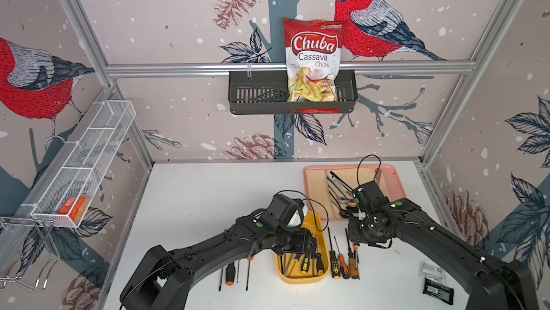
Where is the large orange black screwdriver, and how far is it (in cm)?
(250, 258), 94.3 cm
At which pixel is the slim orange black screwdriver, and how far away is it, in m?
(343, 267), 0.909 m
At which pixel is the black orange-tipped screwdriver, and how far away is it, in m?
(230, 272), 0.894 m
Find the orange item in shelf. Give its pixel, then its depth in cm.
(74, 207), 65.2 cm
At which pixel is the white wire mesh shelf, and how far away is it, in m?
(63, 200), 0.715 m
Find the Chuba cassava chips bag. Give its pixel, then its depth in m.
(313, 49), 0.832 m
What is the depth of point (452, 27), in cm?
88.5
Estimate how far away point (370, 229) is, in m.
0.70
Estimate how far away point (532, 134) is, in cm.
76.2
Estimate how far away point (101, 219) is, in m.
0.95
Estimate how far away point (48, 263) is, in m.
0.66
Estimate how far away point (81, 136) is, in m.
0.80
